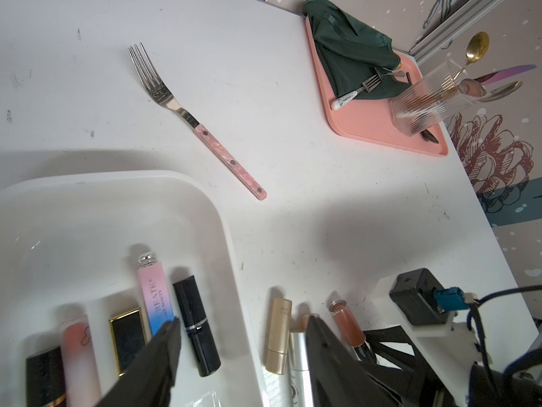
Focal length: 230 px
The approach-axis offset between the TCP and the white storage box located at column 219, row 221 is 3.9 in.
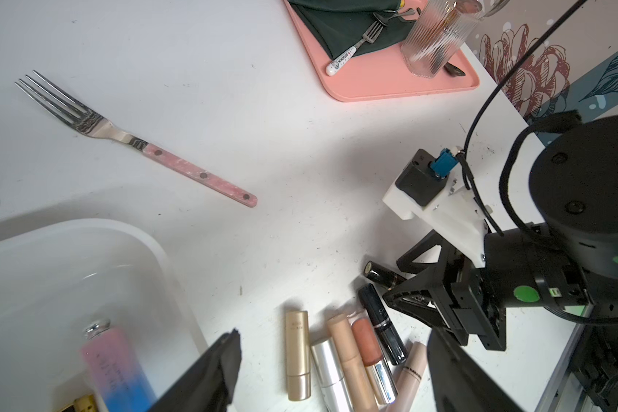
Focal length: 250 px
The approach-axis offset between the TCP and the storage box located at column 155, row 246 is 2.9 in.
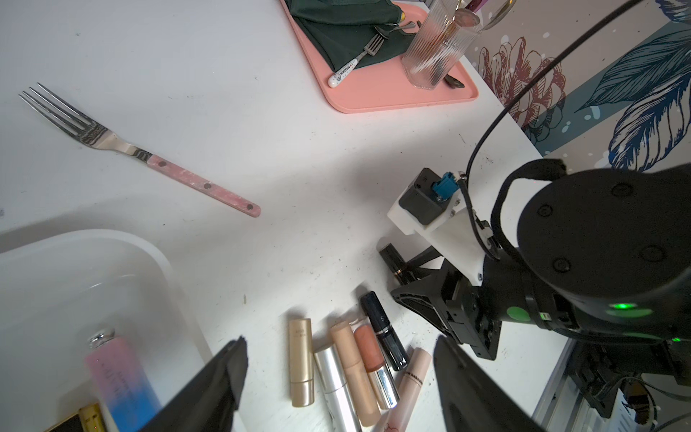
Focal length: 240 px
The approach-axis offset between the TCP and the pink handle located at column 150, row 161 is 6.7 in.
